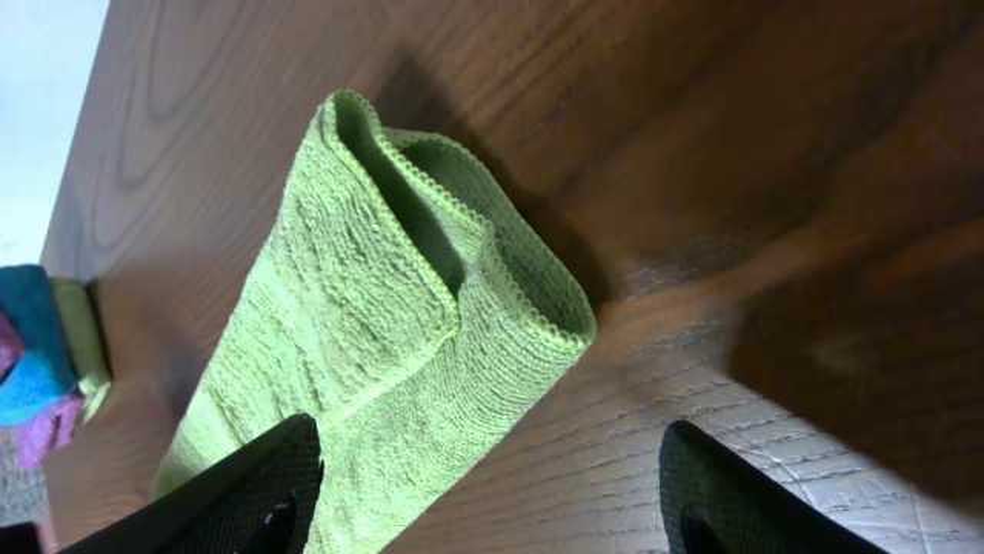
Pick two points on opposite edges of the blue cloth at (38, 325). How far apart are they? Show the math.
Actual span ≈ 13.0 cm
Edges: (38, 266), (38, 413)
Span in pixels = 413 - 266 = 147 px
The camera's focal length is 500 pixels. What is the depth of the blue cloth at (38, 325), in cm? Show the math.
Distance from the camera = focal length × actual span / span in pixels = 500 × 13.0 / 147 = 44.2 cm
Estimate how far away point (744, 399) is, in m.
0.105
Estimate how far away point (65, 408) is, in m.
0.445
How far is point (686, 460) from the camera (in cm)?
8.5
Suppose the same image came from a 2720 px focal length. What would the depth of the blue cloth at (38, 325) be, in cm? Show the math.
Distance from the camera = focal length × actual span / span in pixels = 2720 × 13.0 / 147 = 240.5 cm
